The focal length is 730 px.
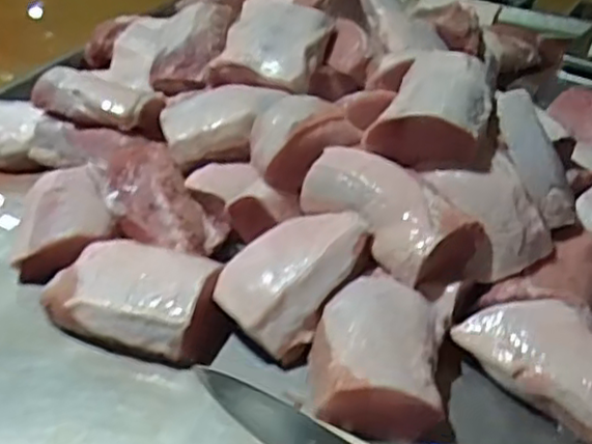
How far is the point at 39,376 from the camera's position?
2.458 ft

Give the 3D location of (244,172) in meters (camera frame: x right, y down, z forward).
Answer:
(-0.065, -0.062, 0.913)

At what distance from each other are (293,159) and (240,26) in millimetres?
441

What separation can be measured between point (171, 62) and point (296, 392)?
575mm

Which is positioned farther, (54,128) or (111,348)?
(54,128)

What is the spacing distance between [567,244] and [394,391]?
0.302 m

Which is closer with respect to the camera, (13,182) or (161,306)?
(161,306)

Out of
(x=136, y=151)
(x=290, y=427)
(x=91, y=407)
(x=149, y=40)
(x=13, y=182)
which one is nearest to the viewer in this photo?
(x=290, y=427)

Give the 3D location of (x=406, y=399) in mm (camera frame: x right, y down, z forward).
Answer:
(101, 162, 667)

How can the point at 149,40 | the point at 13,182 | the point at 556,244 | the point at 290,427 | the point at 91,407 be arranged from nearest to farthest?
1. the point at 290,427
2. the point at 91,407
3. the point at 556,244
4. the point at 13,182
5. the point at 149,40

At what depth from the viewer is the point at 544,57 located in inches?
53.60

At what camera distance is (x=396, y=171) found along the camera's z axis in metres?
0.813

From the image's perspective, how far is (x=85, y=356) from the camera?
768mm

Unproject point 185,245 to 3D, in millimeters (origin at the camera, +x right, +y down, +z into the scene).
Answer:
(-130, 27, 858)

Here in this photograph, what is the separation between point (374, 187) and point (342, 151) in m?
0.061

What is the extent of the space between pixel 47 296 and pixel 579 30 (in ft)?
3.636

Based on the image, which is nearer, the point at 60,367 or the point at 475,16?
the point at 60,367

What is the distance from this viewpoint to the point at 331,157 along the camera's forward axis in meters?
0.826

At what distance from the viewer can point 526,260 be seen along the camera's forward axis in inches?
31.14

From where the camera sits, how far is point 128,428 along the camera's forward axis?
0.702 m

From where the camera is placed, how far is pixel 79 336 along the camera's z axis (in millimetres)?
787

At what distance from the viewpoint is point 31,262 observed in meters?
0.844

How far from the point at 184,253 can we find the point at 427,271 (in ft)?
0.917
